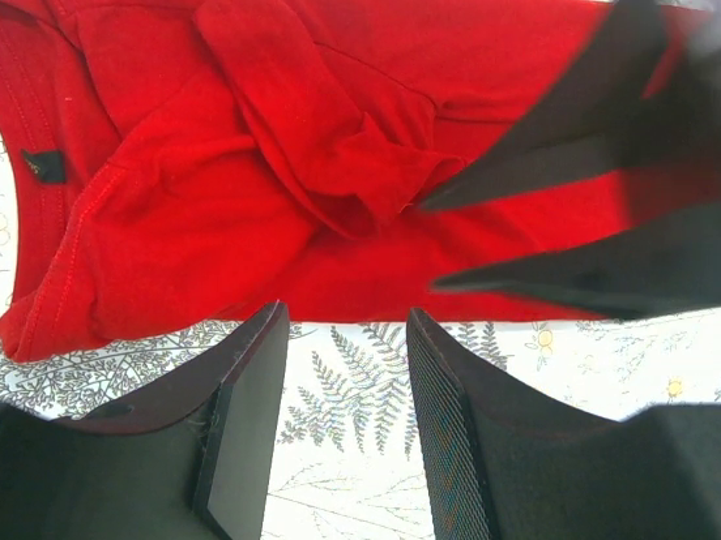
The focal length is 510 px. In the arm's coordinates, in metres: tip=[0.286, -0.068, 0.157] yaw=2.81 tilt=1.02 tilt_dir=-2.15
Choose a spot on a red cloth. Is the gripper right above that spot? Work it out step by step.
Red cloth: pixel (251, 107)
Where the gripper would land: (249, 309)
Error right in the image ≈ -0.006 m
Error up in the image ≈ 0.105 m
Image right, in the arm's axes = (cos(yaw), sin(yaw)) = (cos(2.81), sin(2.81)) = (-0.946, 0.326)
Image up, in the arm's axes = (-sin(yaw), cos(yaw)) = (-0.326, -0.946)
Move = error right * image right + error up * image up = -0.006 * (-0.946, 0.326) + 0.105 * (-0.326, -0.946) = (-0.029, -0.101) m
Target = tip + move = (0.286, -0.068) + (-0.029, -0.101) = (0.257, -0.169) m
Distance to move = sqrt((-0.029)^2 + (-0.101)^2) = 0.105 m
Lined up (within 0.02 m)? 0.105 >= 0.02, so no
